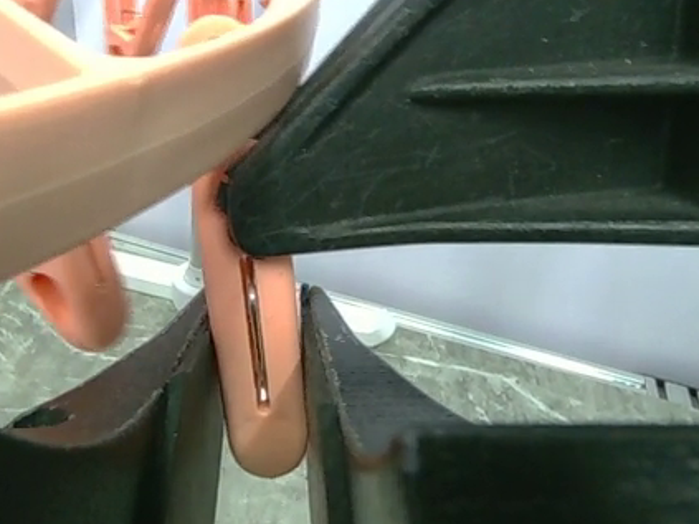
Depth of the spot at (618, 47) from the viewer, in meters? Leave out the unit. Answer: 0.10
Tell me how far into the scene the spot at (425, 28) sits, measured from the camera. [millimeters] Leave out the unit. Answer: 95
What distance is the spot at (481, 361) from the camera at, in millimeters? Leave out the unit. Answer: 621
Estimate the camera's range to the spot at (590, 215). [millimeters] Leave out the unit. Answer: 106
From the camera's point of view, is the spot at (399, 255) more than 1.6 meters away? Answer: No
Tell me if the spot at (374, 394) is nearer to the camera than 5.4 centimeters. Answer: No
